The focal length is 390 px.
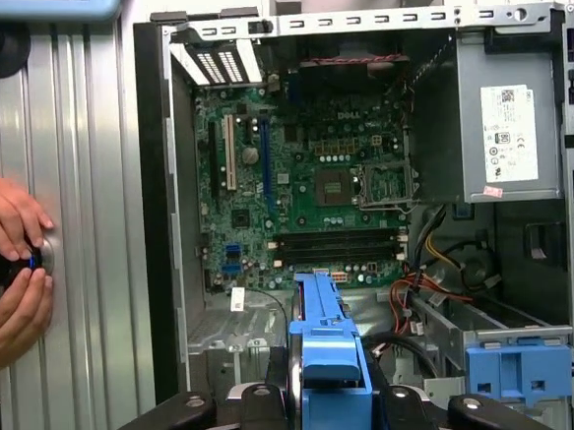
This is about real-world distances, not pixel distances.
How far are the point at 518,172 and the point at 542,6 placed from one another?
130 mm

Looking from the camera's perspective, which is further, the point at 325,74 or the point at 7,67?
the point at 7,67

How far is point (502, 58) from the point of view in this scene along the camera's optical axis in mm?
311

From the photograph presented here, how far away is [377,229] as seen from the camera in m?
0.455

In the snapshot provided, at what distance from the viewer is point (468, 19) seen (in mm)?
297

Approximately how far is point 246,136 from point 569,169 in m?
0.321

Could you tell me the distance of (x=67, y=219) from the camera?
0.492m

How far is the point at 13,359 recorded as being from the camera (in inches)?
18.79

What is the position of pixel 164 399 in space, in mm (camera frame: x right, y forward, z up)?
(-97, 311, -147)

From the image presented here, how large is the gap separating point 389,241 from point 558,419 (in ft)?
0.736

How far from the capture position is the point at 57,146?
0.491 meters

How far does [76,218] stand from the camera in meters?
0.491

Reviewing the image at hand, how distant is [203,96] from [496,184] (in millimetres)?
332

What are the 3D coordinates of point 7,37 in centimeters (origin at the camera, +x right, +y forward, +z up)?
(-34.1, 47.9, 21.7)

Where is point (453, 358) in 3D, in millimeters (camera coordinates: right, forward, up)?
(146, 336, -126)

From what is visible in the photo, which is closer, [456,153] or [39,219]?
[456,153]

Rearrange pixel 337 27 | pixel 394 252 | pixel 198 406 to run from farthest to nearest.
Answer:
1. pixel 394 252
2. pixel 337 27
3. pixel 198 406

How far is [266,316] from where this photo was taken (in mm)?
420

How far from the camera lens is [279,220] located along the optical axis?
0.465m

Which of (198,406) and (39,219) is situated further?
(39,219)

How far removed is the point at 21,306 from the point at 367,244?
40.5 centimetres

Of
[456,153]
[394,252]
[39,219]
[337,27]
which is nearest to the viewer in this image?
[337,27]

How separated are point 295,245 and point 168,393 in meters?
0.210
